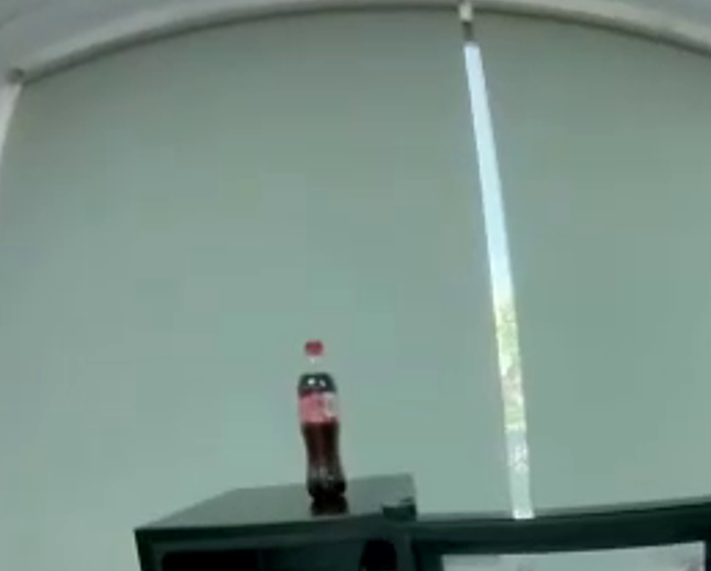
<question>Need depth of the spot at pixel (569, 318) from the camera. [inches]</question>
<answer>42.4 in</answer>
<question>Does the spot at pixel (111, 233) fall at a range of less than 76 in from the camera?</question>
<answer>yes</answer>
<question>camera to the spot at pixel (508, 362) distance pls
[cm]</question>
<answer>105.7 cm</answer>
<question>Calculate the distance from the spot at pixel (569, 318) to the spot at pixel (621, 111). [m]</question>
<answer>0.797 m</answer>
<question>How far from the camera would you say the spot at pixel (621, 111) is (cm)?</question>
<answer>126.4 cm</answer>
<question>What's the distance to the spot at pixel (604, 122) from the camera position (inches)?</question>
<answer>49.3 in</answer>
